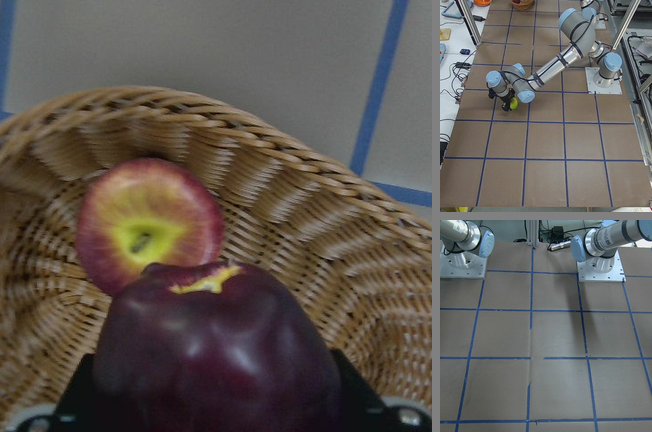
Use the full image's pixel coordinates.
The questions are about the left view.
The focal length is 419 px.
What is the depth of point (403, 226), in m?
0.22
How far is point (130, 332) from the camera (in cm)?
14.0
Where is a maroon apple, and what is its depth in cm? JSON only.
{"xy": [219, 360], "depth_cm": 13.2}
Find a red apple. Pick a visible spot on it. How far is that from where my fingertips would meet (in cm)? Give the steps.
Where the fingertips would meet: at (210, 366), depth: about 16.0 cm
Red apple: at (148, 225), depth: about 19.5 cm
Forward = object depth - fingertip depth = 19.5 - 16.0 = 3.5 cm
Right of the fingertips: about -2.6 cm
Down from the fingertips: about -5.3 cm
Distance = sqrt(forward^2 + right^2 + down^2) = sqrt(3.5^2 + (-2.6)^2 + (-5.3)^2) = 6.9 cm
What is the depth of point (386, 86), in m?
0.27
